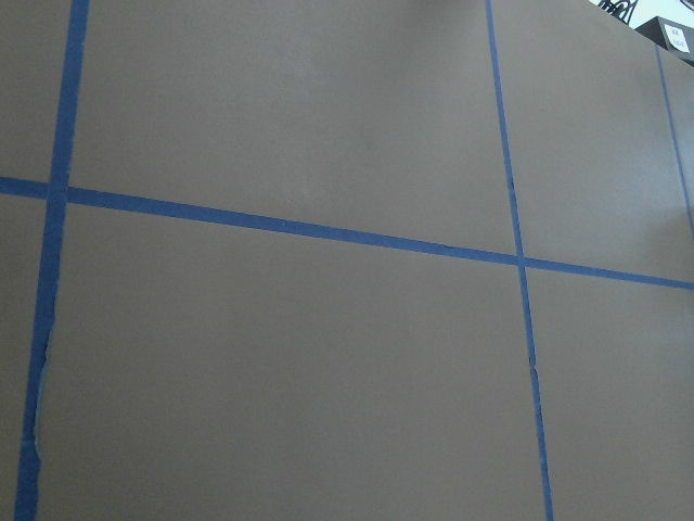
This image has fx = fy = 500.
Q1. Given the surface at [478, 492] and the surface at [531, 370], return the one farther from the camera.
A. the surface at [531, 370]
B. the surface at [478, 492]
A1. A. the surface at [531, 370]

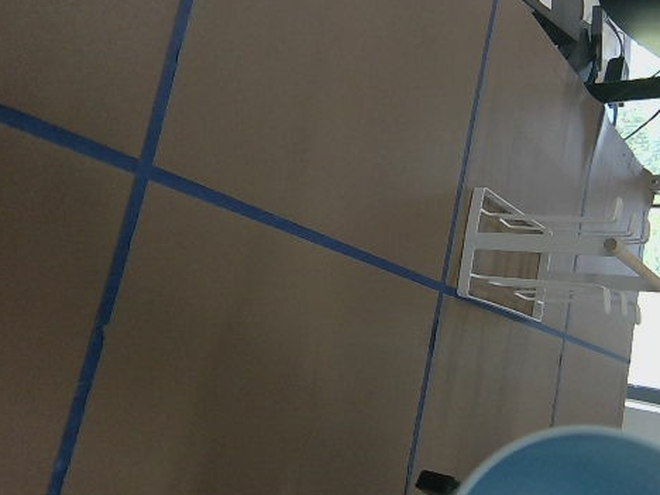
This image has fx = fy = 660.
Q2. Given the surface at [449, 450] and the surface at [318, 143], return the one farther from the camera.
A. the surface at [318, 143]
B. the surface at [449, 450]
A2. B. the surface at [449, 450]

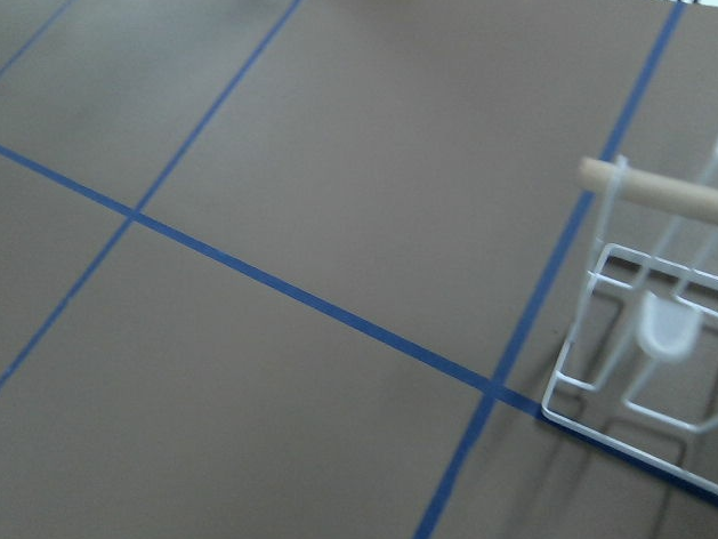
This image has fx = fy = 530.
Q3. Given the surface at [74, 222] and the surface at [551, 183], return the one farther from the camera.
A. the surface at [74, 222]
B. the surface at [551, 183]
A3. A. the surface at [74, 222]

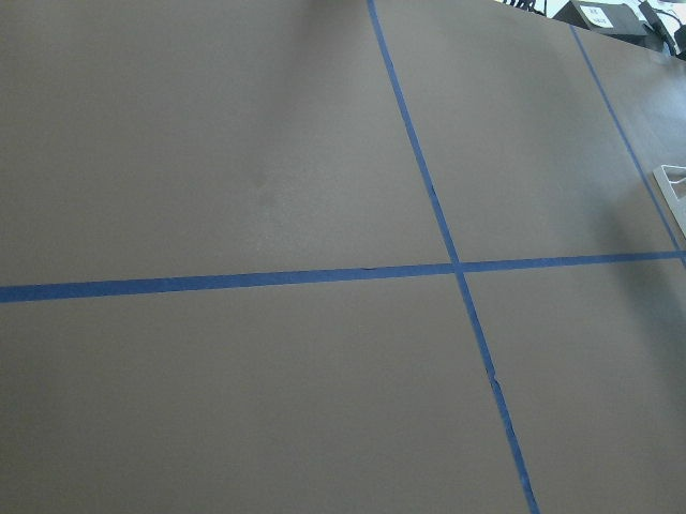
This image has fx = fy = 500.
Q4. Given the surface at [611, 118] and the surface at [318, 58], return the one farther from the camera.
A. the surface at [318, 58]
B. the surface at [611, 118]
A4. B. the surface at [611, 118]

